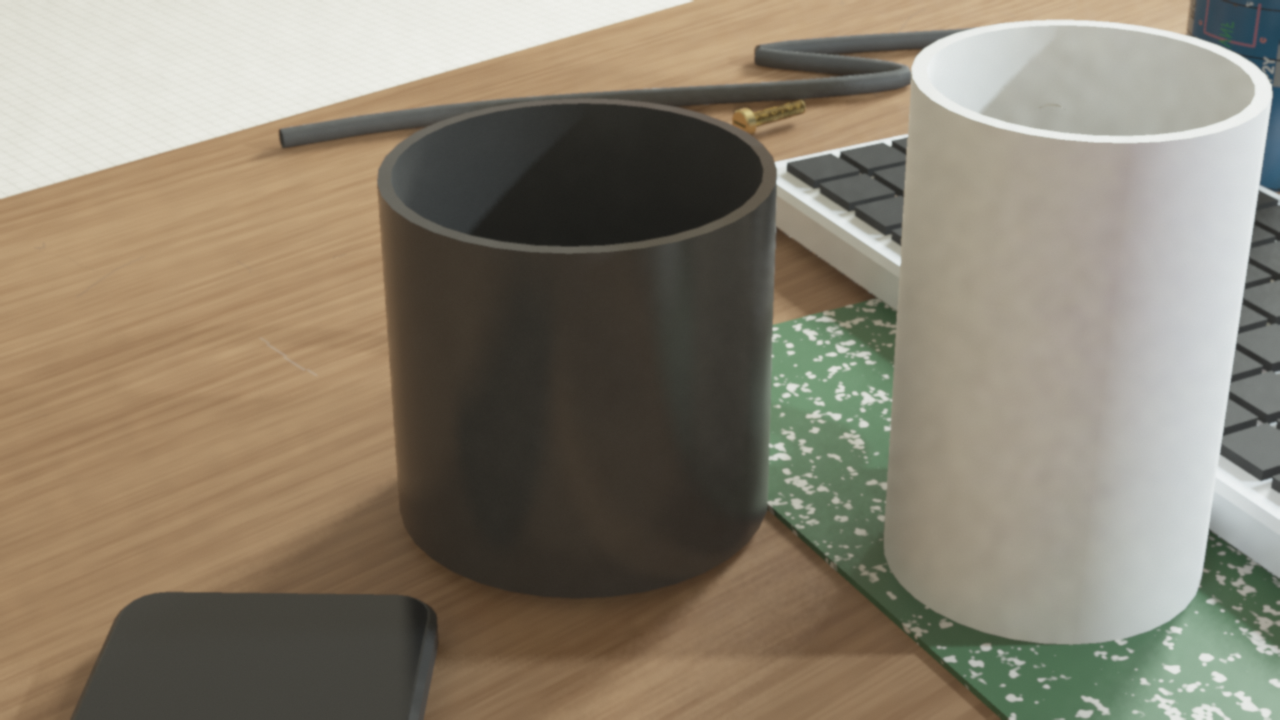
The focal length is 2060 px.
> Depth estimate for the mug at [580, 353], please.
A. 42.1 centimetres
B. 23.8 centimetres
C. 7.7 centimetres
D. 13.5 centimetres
A.
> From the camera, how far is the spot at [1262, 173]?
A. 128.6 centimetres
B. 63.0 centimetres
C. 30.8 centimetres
B.
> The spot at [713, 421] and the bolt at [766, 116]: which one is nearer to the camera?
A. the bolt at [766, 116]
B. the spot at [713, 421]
B.
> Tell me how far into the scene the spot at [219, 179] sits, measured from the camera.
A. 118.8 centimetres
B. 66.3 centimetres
B.
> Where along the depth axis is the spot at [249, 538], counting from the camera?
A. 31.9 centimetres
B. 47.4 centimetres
B.
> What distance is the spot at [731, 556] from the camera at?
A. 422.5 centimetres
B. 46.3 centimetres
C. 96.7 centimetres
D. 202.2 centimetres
B.
